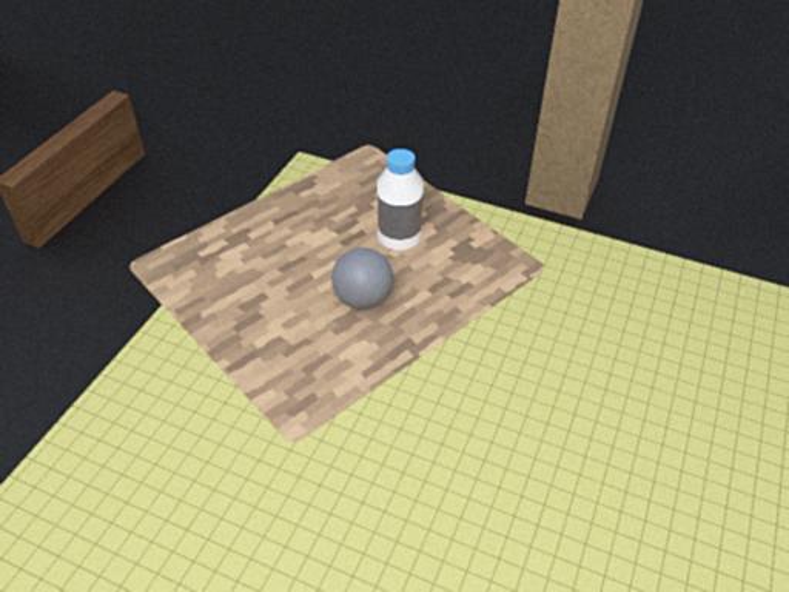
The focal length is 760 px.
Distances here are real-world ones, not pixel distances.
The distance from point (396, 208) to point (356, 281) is 11.5 cm.
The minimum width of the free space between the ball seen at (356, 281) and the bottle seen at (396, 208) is 5.6 cm.
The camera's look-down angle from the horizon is 46°.
